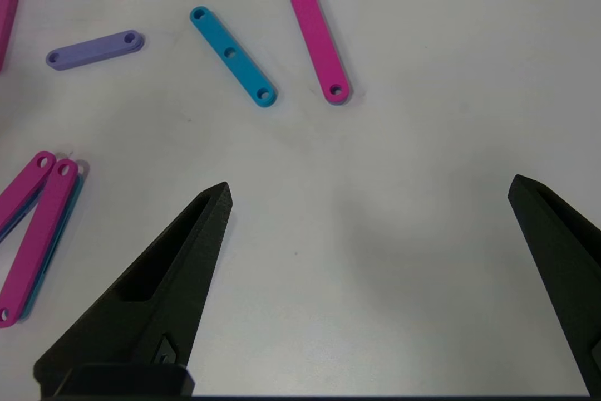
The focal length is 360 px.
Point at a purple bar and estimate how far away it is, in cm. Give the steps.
Location: (94, 49)
Edges: (47, 63), (144, 37)
Apparent size = √((144 − 47)² + (63 − 37)²) = 100 px
Physical size ≈ 9.0 cm
Distance from the camera = focal length × physical size ÷ apparent size = 360 × 9.0 ÷ 100 = 32.4 cm
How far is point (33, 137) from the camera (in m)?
0.307
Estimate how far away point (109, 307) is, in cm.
7.4
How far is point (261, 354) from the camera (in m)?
0.241
